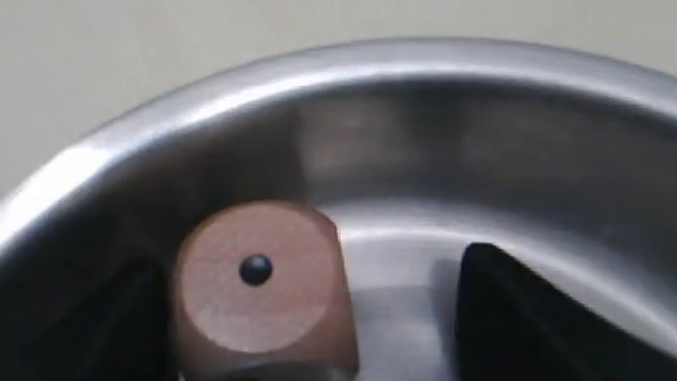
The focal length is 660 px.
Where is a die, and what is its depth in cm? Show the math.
Position in the image: (262, 305)
Edges: (172, 319), (349, 296)
Apparent size = √((349 - 172)² + (319 - 296)²) = 178 px
Physical size ≈ 3.0 cm
Depth = focal length × physical size / apparent size = 660 × 3.0 / 178 = 11.1 cm
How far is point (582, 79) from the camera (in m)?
0.115
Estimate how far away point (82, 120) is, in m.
0.167
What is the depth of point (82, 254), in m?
0.112
